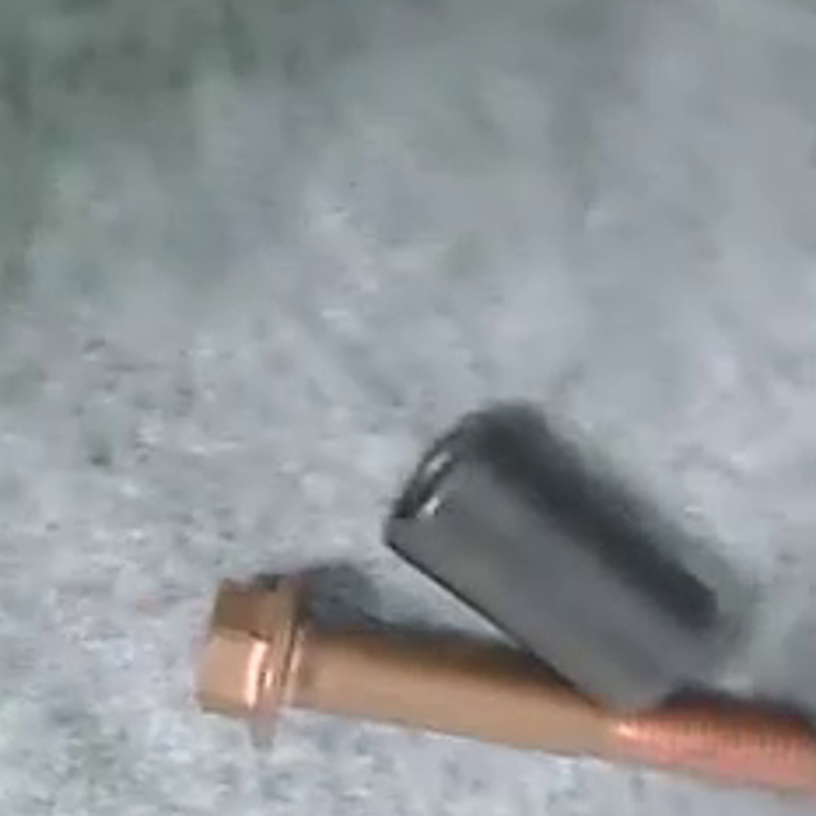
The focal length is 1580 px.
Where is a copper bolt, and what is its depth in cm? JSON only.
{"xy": [274, 663], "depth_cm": 17.5}
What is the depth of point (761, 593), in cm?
18.4
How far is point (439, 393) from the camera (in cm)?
17.5
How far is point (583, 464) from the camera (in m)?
0.18
